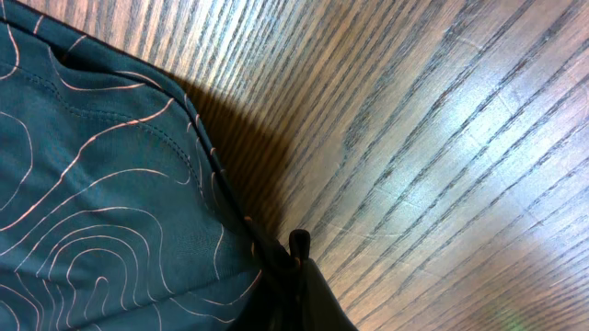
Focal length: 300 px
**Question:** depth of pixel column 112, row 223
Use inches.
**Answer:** 5.1 in from the camera.

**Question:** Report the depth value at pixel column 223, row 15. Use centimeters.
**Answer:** Maybe 9.4 cm.

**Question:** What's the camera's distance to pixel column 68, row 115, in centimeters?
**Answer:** Roughly 10.6 cm.

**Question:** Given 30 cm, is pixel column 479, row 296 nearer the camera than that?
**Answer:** yes

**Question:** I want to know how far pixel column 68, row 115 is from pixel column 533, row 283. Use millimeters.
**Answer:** Close to 201 mm.

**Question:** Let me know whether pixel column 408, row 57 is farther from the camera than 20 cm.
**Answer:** no

